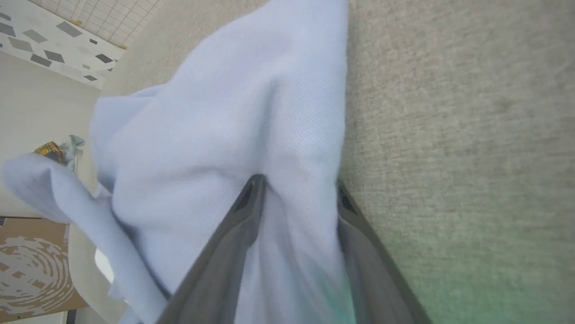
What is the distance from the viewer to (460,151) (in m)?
0.067

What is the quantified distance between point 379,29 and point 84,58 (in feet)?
5.299

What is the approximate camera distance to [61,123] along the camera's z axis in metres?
1.648

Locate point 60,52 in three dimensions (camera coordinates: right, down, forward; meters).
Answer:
(-1.166, -0.557, 1.078)

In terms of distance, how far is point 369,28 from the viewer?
0.093 meters

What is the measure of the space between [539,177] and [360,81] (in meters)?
0.063

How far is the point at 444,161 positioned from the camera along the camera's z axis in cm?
7.0

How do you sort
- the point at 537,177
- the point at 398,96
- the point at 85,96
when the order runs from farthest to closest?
the point at 85,96 → the point at 398,96 → the point at 537,177

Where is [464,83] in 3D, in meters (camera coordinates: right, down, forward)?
(0.056, -0.025, 0.069)

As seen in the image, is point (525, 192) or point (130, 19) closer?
point (525, 192)

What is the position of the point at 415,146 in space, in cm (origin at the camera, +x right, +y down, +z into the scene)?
(4.3, -0.5, 7.5)

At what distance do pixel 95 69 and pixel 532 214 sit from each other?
175.2cm

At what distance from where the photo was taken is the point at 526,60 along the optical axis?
61mm

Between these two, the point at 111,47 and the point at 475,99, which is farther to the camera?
the point at 111,47

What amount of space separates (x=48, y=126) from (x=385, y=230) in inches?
94.01

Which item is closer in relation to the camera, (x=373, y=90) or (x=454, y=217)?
(x=454, y=217)

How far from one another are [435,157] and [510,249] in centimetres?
3.2

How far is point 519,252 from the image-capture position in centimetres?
5.7

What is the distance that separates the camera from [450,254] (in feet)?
0.216

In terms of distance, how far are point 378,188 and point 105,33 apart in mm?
1398

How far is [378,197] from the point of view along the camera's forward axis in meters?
0.080

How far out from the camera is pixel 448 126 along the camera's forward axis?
0.230 feet

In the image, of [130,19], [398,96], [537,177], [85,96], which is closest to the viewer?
[537,177]
